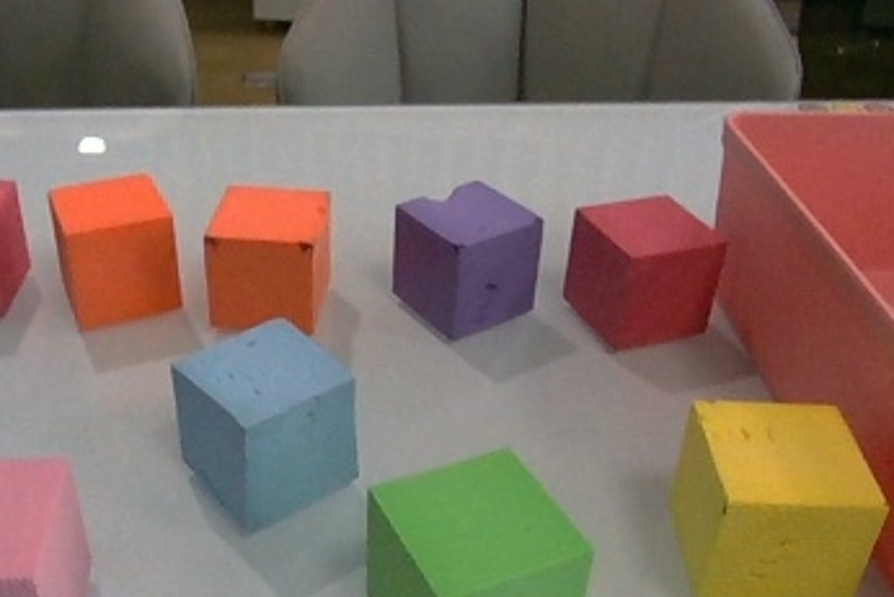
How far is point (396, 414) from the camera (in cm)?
52.8
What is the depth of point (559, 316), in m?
0.583
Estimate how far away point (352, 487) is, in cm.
45.5
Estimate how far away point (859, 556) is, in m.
0.392
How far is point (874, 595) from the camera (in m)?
0.402
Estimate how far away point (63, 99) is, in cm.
100.3
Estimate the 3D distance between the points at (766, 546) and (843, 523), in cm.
2.9
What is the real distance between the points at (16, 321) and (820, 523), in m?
0.427
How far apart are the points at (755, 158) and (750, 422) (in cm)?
18.9
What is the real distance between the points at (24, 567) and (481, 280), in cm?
30.4
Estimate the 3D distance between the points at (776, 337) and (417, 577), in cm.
28.5
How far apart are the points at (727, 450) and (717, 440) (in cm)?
0.7
